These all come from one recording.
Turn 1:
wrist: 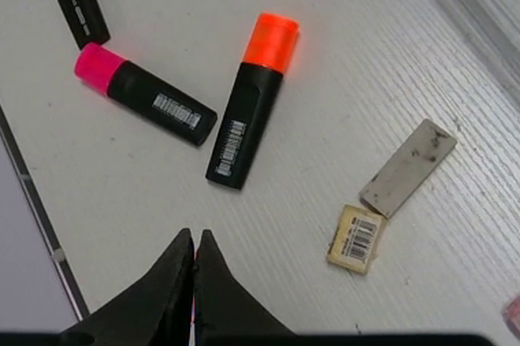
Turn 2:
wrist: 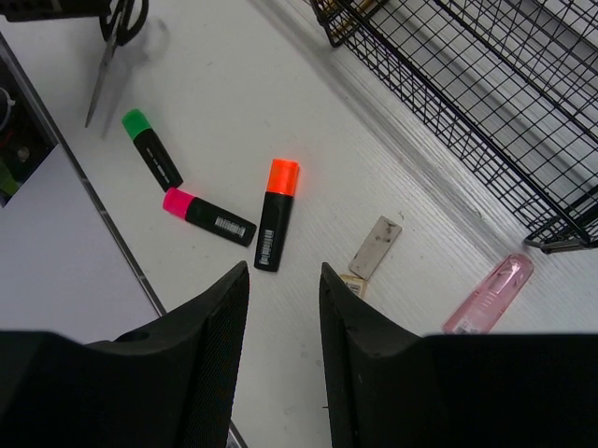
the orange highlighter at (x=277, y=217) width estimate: 2.6cm.
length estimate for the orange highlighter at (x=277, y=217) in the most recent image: 10.6cm.
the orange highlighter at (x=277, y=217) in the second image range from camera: 34.0cm.
